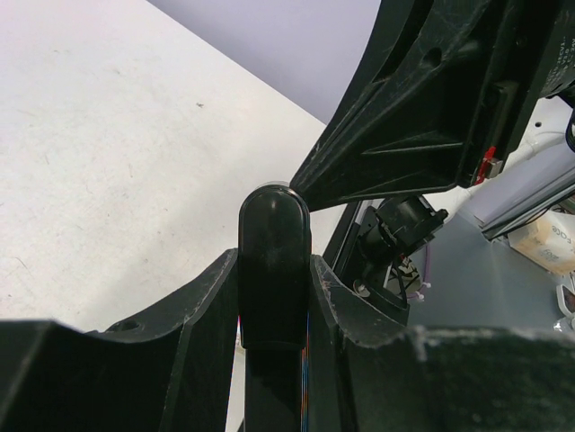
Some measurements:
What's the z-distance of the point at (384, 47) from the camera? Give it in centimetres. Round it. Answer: About 15 cm from the camera.
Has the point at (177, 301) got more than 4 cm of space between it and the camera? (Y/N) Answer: Y.
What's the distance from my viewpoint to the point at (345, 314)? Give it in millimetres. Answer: It's 83 mm away.
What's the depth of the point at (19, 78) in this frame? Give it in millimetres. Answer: Estimated at 498 mm.
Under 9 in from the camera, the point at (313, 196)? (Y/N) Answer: Y.
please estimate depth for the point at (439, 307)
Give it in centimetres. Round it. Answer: Estimated at 59 cm.
